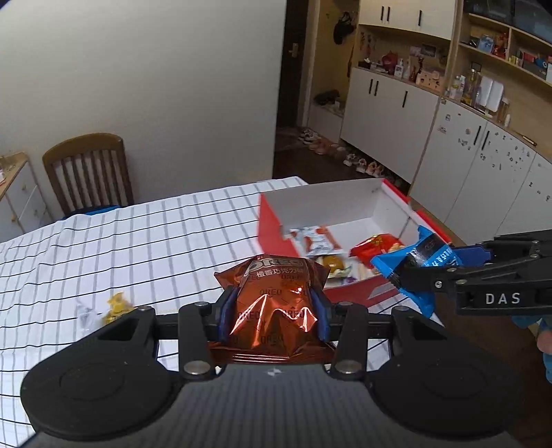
The distance from the red box seen at <267, 221> to the blue packet seen at <419, 264> is 27.2 cm.
Measured from the camera, the red box seen at <267, 221> is 40.3 cm away.
The surface at <422, 149> has a depth from the camera of 168.4 cm.
Seen from the camera, the blue packet seen at <419, 264> lies at a depth of 15.8 cm.
Looking at the yellow packet seen at <117, 305> and the copper-brown Oreo packet seen at <276, 293>, the camera sits closer to the copper-brown Oreo packet.
From the viewpoint of this photo, the surface at <87, 277> is 37.5 cm away.
